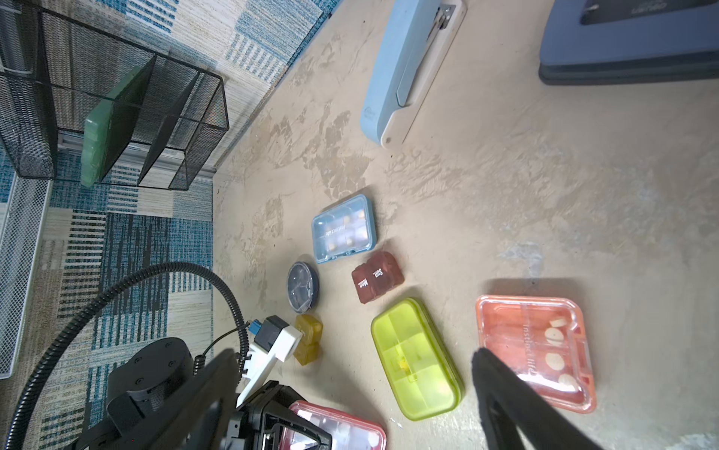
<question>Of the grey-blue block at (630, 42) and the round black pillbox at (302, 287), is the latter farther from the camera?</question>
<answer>Yes.</answer>
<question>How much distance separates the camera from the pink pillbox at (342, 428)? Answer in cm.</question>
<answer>It's about 29.9 centimeters away.</answer>
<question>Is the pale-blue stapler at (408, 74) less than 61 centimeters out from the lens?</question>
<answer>Yes.</answer>
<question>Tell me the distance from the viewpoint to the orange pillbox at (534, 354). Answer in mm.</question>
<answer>The depth is 190 millimeters.</answer>
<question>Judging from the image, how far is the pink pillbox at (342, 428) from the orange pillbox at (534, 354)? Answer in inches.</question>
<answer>It comes to 9.0 inches.</answer>
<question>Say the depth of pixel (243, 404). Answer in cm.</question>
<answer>Somewhere near 28.0 centimeters.</answer>
